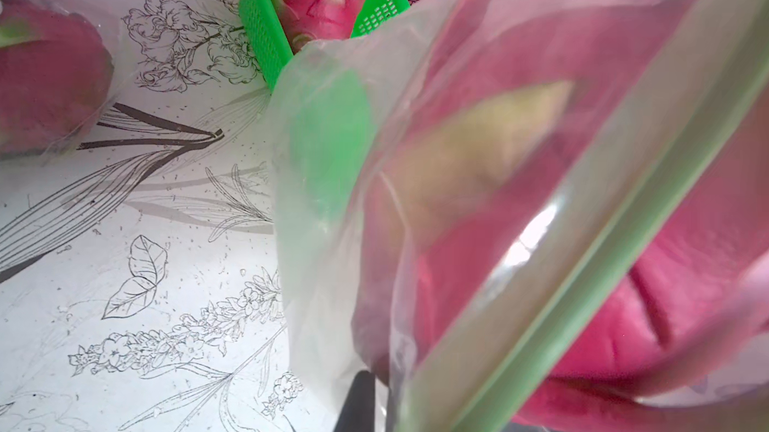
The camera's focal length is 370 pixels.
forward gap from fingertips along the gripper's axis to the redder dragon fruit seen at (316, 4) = 0.41 meters
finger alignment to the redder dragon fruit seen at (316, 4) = left by 0.08 meters, up by 0.07 meters
